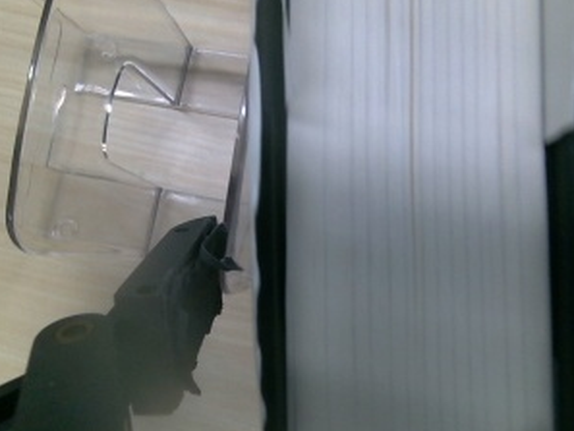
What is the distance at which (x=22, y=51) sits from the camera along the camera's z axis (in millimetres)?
300

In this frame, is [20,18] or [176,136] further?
[20,18]

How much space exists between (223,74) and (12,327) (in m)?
0.218

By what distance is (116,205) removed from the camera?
0.281 meters

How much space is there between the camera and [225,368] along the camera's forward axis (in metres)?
0.264

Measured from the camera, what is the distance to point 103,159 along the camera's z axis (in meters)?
0.285

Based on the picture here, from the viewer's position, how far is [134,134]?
0.934 ft

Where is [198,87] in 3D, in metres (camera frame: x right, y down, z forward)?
(-0.058, -0.084, 0.282)

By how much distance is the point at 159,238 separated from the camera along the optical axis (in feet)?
0.908

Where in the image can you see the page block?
[416, 221]

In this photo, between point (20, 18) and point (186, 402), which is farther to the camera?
point (20, 18)

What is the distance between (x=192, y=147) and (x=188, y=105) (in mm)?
29

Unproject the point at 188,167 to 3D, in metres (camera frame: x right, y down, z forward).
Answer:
(-0.064, -0.032, 0.278)

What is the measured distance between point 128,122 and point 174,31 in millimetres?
67

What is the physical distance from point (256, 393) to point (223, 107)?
184 mm

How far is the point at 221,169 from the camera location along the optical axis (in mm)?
276

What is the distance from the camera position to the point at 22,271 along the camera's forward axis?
0.940 ft
